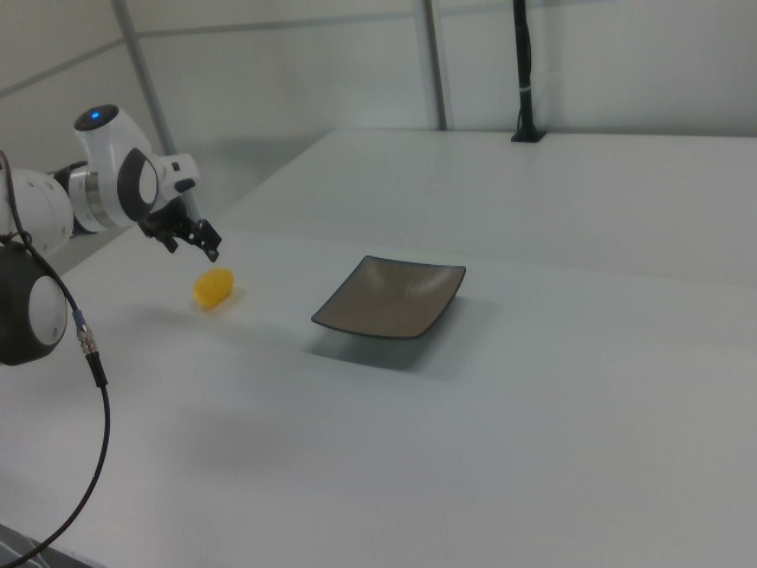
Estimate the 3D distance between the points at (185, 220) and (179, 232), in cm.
3.0
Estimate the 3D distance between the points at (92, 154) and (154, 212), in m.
0.17
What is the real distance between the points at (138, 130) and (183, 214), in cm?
17.9
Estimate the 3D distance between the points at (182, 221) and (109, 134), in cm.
22.8
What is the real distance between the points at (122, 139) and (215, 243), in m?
0.27
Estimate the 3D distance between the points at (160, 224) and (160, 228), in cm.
1.3
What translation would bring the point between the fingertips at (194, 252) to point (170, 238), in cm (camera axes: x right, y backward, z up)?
-4.4, 0.2, 2.6
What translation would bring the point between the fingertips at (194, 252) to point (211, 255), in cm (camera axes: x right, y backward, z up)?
3.9, 3.6, -0.6
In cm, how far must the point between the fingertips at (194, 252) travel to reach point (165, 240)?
5.7
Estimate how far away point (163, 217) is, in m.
1.20
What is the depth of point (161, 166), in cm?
115.9
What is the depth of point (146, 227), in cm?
129.4
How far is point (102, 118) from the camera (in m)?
1.05
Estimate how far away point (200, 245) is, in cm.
127.4
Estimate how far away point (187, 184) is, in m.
1.18
